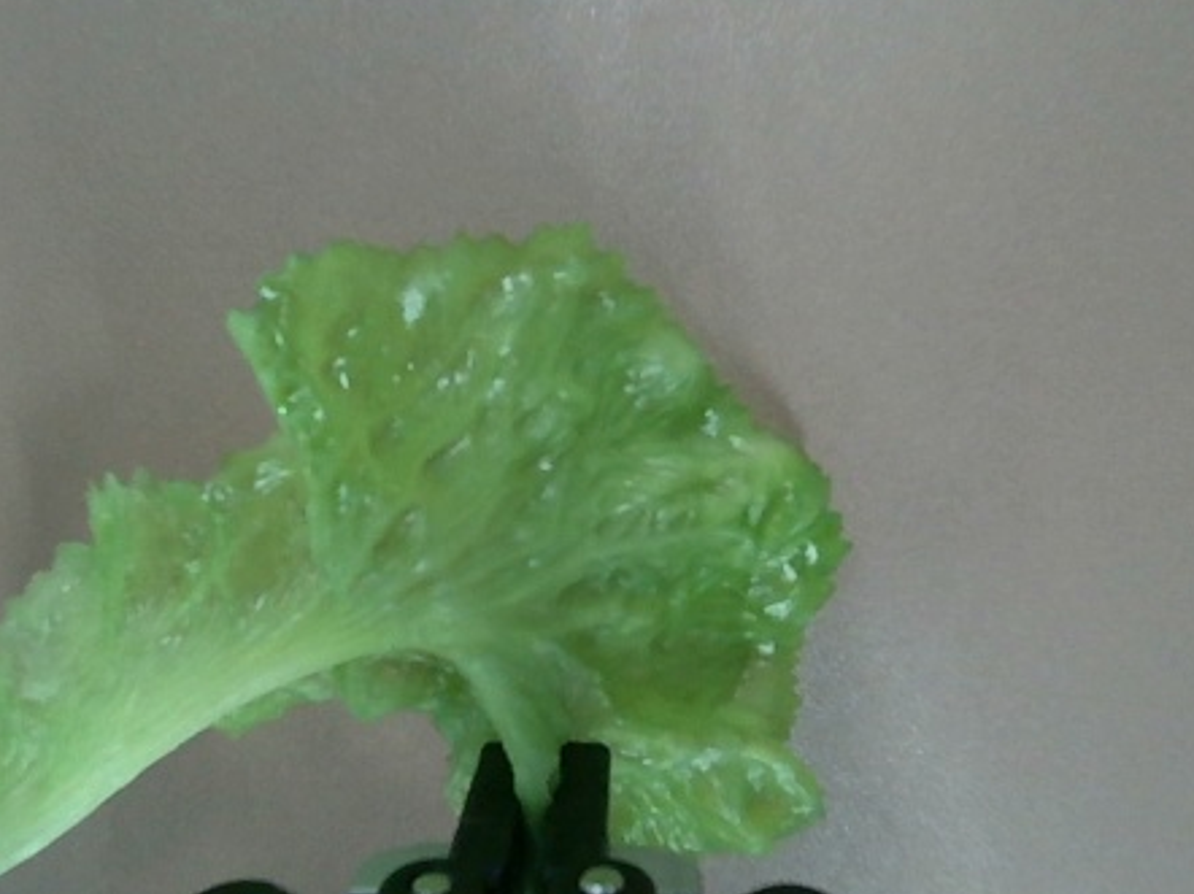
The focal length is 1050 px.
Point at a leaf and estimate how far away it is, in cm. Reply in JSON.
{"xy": [444, 576], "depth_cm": 14.1}
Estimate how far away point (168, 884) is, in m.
0.213
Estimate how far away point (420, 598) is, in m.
0.140
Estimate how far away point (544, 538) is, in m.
0.145
